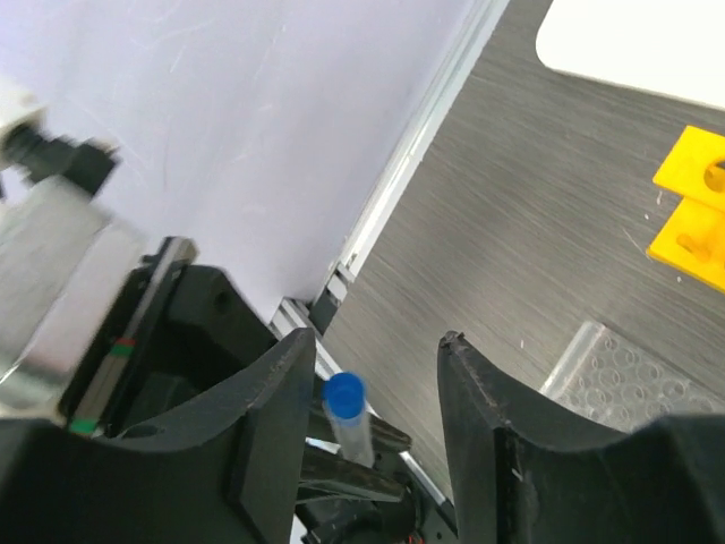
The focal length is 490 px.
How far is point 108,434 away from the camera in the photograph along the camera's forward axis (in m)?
0.136

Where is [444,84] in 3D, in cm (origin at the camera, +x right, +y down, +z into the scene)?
(9.6, -21.8, 56.7)

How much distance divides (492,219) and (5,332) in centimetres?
44.1

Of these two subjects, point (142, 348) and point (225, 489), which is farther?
point (142, 348)

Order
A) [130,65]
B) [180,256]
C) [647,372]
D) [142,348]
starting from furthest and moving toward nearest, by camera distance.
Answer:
[130,65], [647,372], [180,256], [142,348]

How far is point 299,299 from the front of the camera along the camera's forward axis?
70.3cm

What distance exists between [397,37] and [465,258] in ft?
0.883

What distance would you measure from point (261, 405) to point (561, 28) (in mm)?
482

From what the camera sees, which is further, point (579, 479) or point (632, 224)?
point (632, 224)

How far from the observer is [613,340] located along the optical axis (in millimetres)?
385

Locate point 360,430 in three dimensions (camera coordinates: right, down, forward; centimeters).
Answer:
(0.0, 5.3, 16.3)

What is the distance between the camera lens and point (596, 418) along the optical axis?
0.385 m

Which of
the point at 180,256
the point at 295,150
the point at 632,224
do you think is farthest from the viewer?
the point at 295,150

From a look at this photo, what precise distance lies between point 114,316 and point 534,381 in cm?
37.1

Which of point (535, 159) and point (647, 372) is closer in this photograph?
point (647, 372)

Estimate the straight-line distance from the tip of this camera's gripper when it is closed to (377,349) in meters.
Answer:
0.419

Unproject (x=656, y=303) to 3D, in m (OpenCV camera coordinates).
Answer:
(0.228, 0.024, 0.369)

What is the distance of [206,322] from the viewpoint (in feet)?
0.507

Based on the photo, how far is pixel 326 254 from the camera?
690mm

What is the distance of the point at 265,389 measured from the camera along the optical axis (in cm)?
9.4

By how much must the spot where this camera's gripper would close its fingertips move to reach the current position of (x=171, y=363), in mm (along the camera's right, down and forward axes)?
(-64, 9, 9)

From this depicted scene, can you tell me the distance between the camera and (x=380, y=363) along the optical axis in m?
0.557

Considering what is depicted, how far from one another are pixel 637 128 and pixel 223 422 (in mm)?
429

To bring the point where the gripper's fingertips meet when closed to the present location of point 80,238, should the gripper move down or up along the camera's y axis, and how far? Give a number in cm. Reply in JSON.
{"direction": "up", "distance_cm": 2.7}

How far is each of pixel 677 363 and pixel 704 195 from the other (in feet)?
0.455

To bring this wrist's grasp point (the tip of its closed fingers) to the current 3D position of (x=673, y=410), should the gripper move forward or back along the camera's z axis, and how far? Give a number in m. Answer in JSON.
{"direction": "forward", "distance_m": 0.199}

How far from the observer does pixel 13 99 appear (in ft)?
0.369
